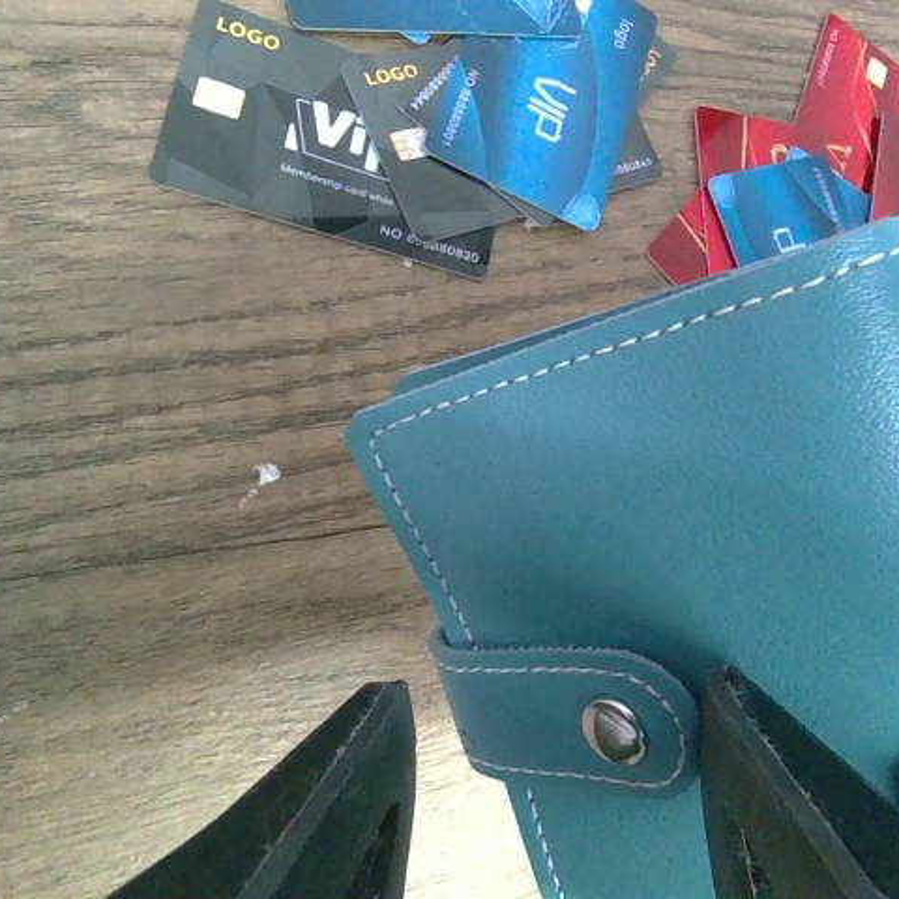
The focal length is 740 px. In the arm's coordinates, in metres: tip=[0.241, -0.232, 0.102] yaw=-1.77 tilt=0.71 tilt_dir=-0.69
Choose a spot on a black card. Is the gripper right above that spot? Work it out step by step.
Black card: pixel (265, 135)
Spot straight below the gripper: (557, 723)
Offset right in the picture ≈ -0.043 m
Offset up in the picture ≈ 0.131 m
Picture right, in the arm's axes = (cos(yaw), sin(yaw)) = (cos(-1.77), sin(-1.77)) = (-0.198, -0.980)
Picture up, in the arm's axes = (-sin(yaw), cos(yaw)) = (0.980, -0.198)
Move = offset right × picture right + offset up × picture up = -0.043 × (-0.198, -0.980) + 0.131 × (0.980, -0.198) = (0.137, 0.016) m
Goal = tip + move = (0.241, -0.232) + (0.137, 0.016) = (0.378, -0.216) m
Length of the move = √(0.137² + 0.016²) = 0.138 m
Lined up (within 0.02 m)? 0.138 ≥ 0.02, so no
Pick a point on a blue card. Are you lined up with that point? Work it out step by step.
Blue card: pixel (530, 117)
Spot straight below the gripper: (557, 723)
Offset right in the picture ≈ 0.028 m (measured parallel to the ground, though from here the point appears left of the landing spot)
Offset up in the picture ≈ 0.153 m
Picture right, in the arm's axes = (cos(yaw), sin(yaw)) = (cos(-1.77), sin(-1.77)) = (-0.198, -0.980)
Picture up, in the arm's axes = (-sin(yaw), cos(yaw)) = (0.980, -0.198)
Move = offset right × picture right + offset up × picture up = 0.028 × (-0.198, -0.980) + 0.153 × (0.980, -0.198) = (0.144, -0.058) m
Goal = tip + move = (0.241, -0.232) + (0.144, -0.058) = (0.385, -0.290) m
Length of the move = √(0.144² + (-0.058)²) = 0.155 m
Lined up (within 0.02 m)? 0.155 ≥ 0.02, so no
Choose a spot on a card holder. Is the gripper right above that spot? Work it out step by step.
Card holder: pixel (639, 497)
Spot straight below the gripper: (557, 723)
Offset right in the picture ≈ 0.002 m
Offset up in the picture ≈ 0.027 m
Picture right, in the arm's axes = (cos(yaw), sin(yaw)) = (cos(-1.77), sin(-1.77)) = (-0.198, -0.980)
Picture up, in the arm's axes = (-sin(yaw), cos(yaw)) = (0.980, -0.198)
Move = offset right × picture right + offset up × picture up = 0.002 × (-0.198, -0.980) + 0.027 × (0.980, -0.198) = (0.026, -0.007) m
Goal = tip + move = (0.241, -0.232) + (0.026, -0.007) = (0.267, -0.239) m
Length of the move = √(0.026² + (-0.007)²) = 0.027 m
Lined up (within 0.02 m)? 0.027 ≥ 0.02, so no
